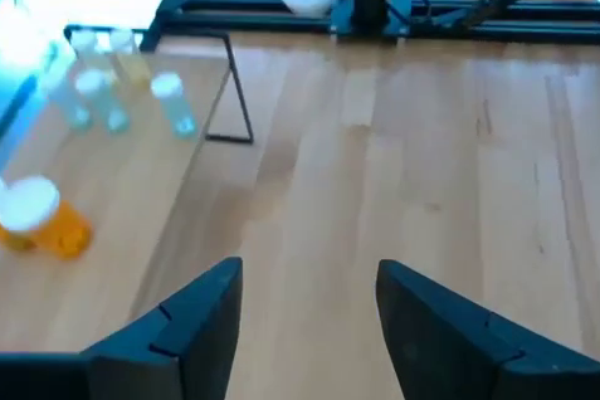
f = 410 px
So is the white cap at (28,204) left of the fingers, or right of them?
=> Looks like left.
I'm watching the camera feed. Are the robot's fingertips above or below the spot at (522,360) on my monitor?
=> The robot's fingertips appear above the spot at (522,360) in the picture.
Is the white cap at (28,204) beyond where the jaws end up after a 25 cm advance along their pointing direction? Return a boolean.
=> false
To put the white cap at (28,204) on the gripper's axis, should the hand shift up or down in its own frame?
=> Go down.
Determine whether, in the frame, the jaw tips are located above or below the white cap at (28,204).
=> The jaw tips appear below the white cap at (28,204) in the frame.
